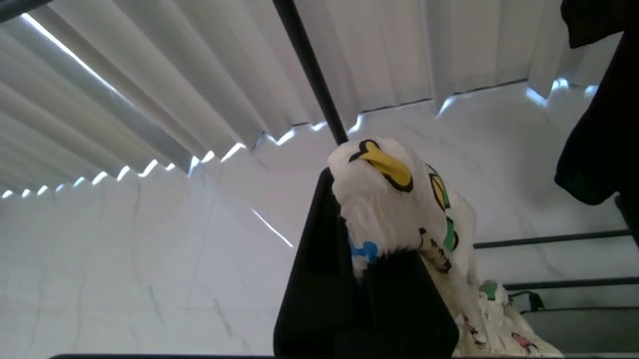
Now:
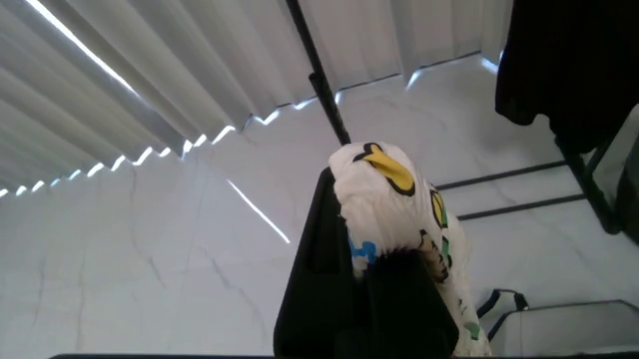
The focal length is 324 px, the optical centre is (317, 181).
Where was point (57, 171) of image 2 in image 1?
[61, 176]
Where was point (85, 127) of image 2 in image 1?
[86, 138]
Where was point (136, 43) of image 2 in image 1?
[137, 59]
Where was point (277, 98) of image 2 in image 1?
[291, 116]
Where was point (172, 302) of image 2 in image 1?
[170, 343]
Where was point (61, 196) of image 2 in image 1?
[62, 204]
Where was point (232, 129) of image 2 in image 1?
[242, 147]
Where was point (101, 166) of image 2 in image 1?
[105, 175]
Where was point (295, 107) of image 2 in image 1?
[312, 127]
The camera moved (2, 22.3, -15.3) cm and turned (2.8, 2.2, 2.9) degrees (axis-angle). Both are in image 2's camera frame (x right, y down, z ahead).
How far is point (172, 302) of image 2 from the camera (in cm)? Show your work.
Match in image 1: (170, 343)
Lens distortion: small
With the camera's turn undone = (170, 343) rotated by (-2.8, -2.2, -2.9) degrees = (160, 375)
Disparity in y = 375 − 302 = 73 px
Pixels from centre = 375 − 181 = 194 px
Depth = (focal length × move down − pixels from centre × move ahead) / disparity = (324 × 22.3 − 194 × (-15.3)) / 73 = (7225.2 − (-2968.2)) / 73 = 10193.4 / 73 = 139.6 cm
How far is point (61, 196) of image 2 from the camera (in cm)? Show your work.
Match in image 1: (62, 204)
Lens distortion: small
With the camera's turn undone = (62, 204) rotated by (-2.8, -2.2, -2.9) degrees = (42, 235)
Disparity in y = 235 − 196 = 39 px
Pixels from centre = 235 − 181 = 54 px
Depth = (focal length × move down − pixels from centre × move ahead) / disparity = (324 × 22.3 − 54 × (-15.3)) / 39 = (7225.2 − (-826.2)) / 39 = 8051.4 / 39 = 206.4 cm
